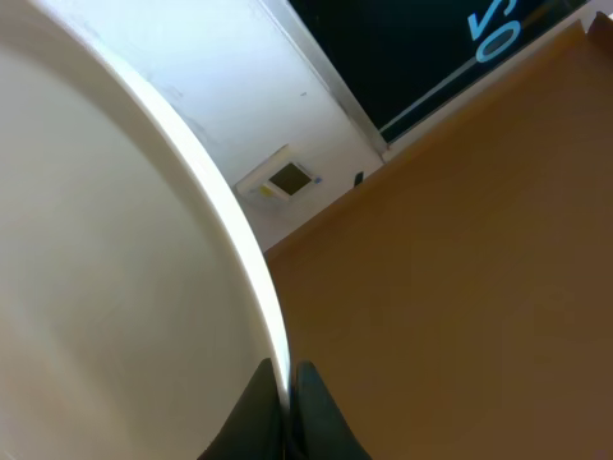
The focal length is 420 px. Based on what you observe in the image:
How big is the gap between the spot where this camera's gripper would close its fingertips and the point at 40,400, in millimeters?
101

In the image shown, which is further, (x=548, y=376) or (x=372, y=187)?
(x=372, y=187)

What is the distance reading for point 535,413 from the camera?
0.568 metres

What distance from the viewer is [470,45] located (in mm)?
760

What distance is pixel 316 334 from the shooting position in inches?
30.22

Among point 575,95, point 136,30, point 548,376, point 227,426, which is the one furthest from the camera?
point 575,95

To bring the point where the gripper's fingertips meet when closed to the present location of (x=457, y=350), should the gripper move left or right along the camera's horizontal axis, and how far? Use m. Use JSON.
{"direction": "right", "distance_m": 0.235}

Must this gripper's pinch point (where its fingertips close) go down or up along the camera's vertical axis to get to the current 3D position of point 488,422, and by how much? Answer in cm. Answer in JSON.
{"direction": "down", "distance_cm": 23.4}

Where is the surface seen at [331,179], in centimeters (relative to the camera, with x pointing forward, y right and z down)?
(79.5, 4.6, -9.6)

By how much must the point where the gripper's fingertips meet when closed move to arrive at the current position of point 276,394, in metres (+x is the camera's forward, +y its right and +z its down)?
(-0.018, 0.000, -0.004)

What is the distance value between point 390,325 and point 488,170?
0.319m

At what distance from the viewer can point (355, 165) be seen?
0.793 m

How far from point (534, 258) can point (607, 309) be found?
11.2 centimetres

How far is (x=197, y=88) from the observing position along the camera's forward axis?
0.561m

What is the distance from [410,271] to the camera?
2.380 ft

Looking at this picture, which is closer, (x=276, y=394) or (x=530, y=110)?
(x=276, y=394)

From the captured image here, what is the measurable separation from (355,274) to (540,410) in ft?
1.120

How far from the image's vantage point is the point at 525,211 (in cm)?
67.9

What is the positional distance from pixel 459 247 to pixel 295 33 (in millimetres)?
425

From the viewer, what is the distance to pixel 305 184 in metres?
0.779

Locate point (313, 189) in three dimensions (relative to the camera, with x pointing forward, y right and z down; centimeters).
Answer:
(79.8, 1.2, -7.7)

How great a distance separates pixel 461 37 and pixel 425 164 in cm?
22.7

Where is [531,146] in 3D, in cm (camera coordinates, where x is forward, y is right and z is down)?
(71.9, 38.1, -14.2)

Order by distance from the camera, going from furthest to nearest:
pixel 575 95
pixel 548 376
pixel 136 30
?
1. pixel 575 95
2. pixel 548 376
3. pixel 136 30

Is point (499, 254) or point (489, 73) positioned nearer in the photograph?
point (499, 254)

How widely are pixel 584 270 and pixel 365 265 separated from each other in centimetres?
32.9

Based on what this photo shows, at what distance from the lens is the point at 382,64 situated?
2.306ft
